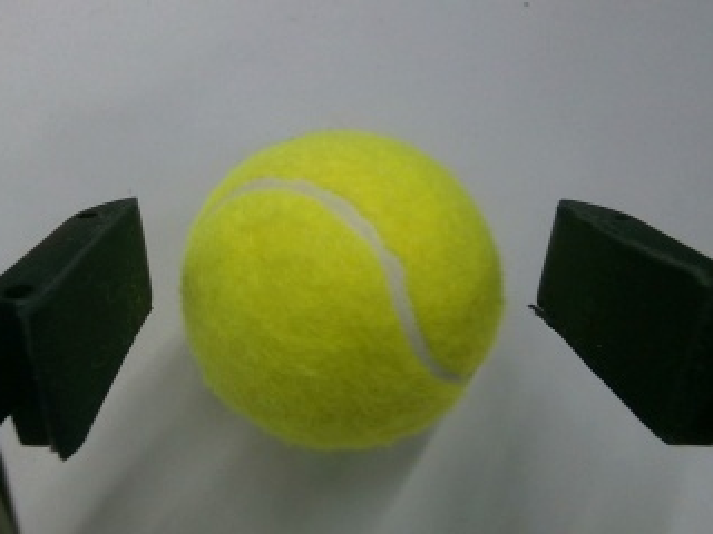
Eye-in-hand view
the point at (406,486) to the tennis ball at (342,292) dist (centimeters): 7.1
the point at (531,65) depth (centimeters): 20.1
Euclidean the point at (531,65)–the point at (397,352) (centimeters): 16.9
the point at (10,74) → the point at (526,183) length (centimeters): 17.6
the tennis ball at (342,292) or the point at (10,74) nearer camera: tennis ball at (342,292)
the point at (593,406) z-depth (centimeters): 14.2
line length the point at (593,406) to the point at (83,270) (centimeters): 13.5
